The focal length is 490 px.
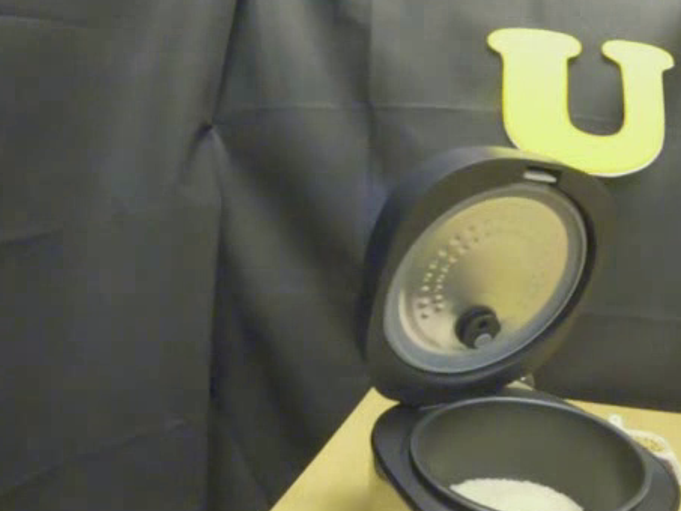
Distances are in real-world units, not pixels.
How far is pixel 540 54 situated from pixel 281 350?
849 millimetres

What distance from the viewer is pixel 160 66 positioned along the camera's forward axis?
2.593 feet

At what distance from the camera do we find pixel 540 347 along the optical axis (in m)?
0.485

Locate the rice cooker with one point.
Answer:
(519, 510)

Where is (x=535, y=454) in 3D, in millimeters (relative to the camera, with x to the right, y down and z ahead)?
(213, 240, 448)

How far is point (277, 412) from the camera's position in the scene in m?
0.987

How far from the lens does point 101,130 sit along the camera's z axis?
0.704m

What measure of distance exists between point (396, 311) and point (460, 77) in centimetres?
64.9

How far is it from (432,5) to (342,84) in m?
0.276

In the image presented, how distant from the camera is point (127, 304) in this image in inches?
29.86

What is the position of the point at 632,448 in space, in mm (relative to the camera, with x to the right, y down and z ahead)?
(272, 193, 353)

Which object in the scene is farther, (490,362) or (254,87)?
(254,87)

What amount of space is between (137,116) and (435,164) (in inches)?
24.22

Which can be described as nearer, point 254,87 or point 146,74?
point 146,74

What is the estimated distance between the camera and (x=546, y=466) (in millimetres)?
441

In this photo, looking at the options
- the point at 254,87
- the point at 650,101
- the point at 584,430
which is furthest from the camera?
the point at 254,87

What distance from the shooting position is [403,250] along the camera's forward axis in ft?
1.230

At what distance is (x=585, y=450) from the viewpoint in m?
0.408
